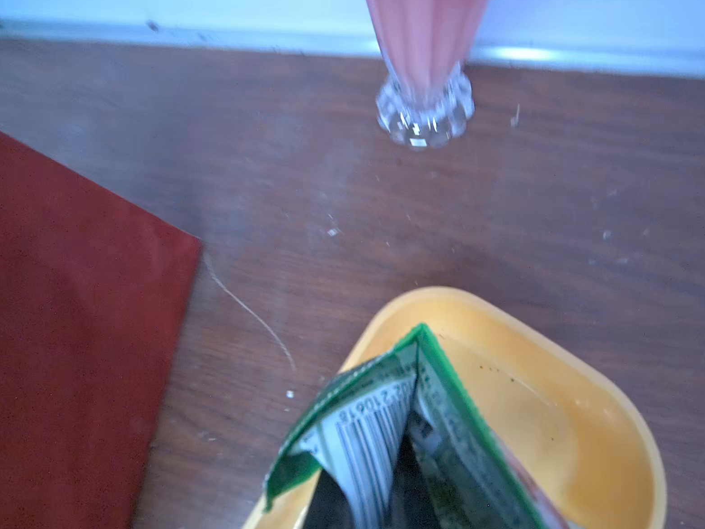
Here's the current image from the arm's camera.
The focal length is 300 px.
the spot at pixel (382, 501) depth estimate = 6.2 centimetres.
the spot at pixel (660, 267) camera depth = 22.2 centimetres.
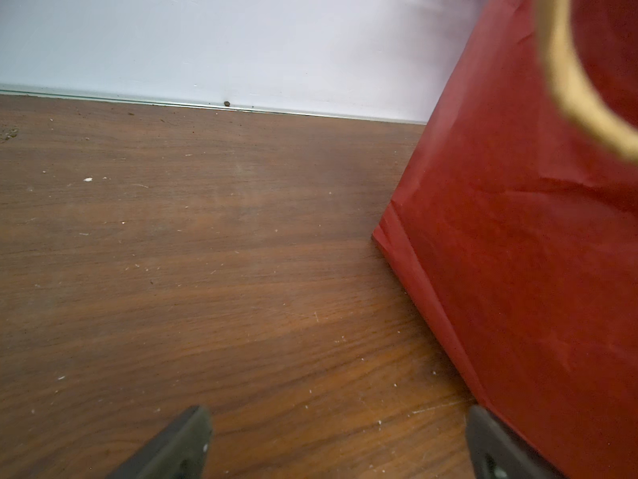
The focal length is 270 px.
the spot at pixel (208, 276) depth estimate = 22.3 centimetres.
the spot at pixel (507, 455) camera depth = 6.6 centimetres.
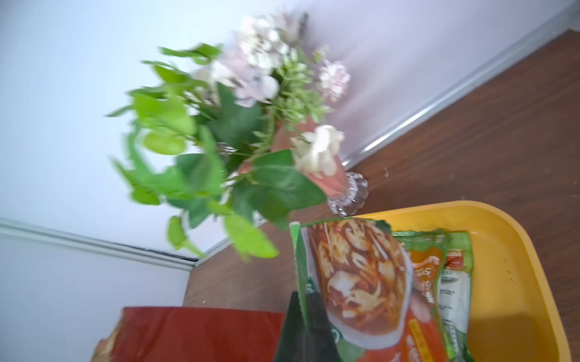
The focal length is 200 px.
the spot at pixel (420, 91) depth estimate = 36.7 centimetres.
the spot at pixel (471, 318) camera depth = 22.4 centimetres.
